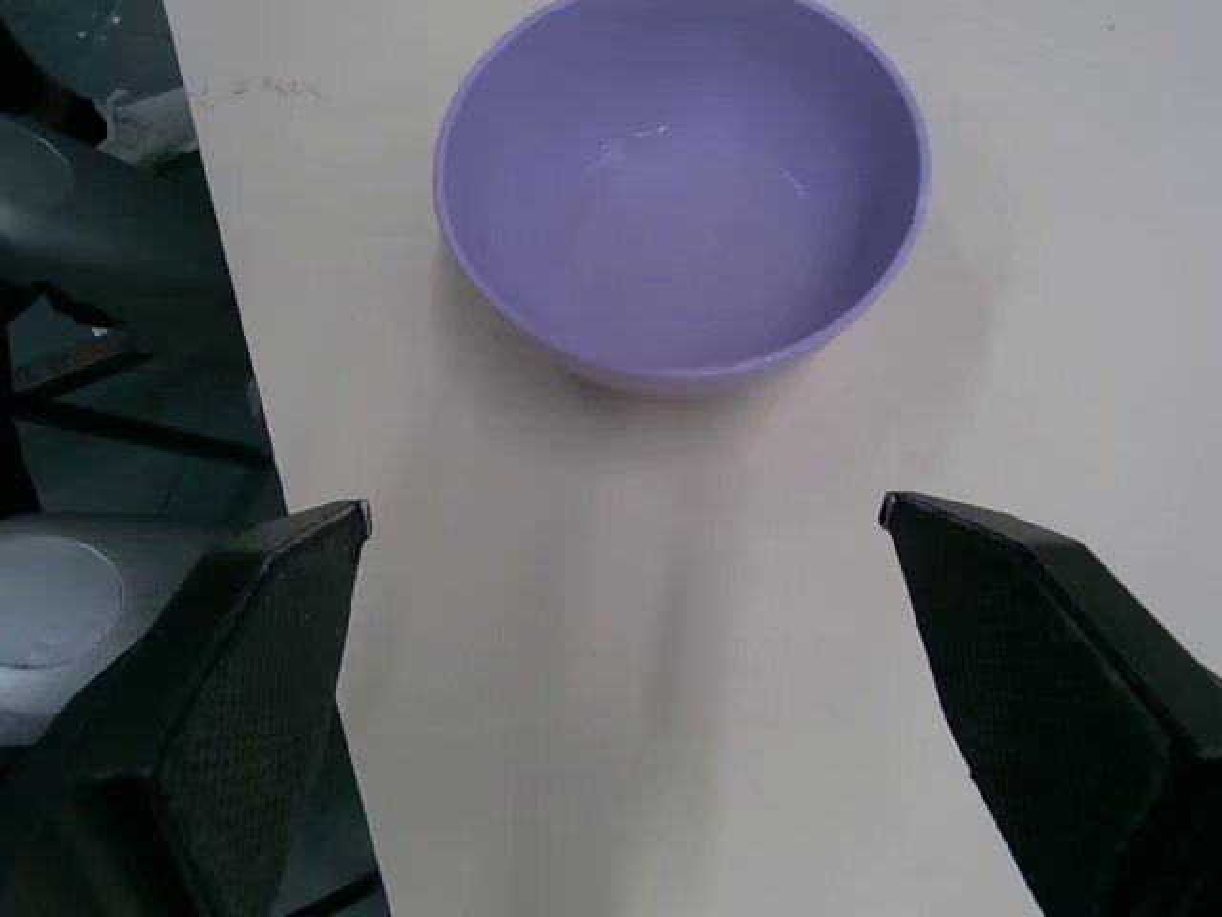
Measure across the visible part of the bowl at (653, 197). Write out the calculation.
True size: about 12.8 cm
Edges: (436, 197), (927, 197)
Size in pixels = 927 - 436 = 491 px
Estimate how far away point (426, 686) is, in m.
0.214
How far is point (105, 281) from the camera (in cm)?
41.8
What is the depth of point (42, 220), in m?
0.379
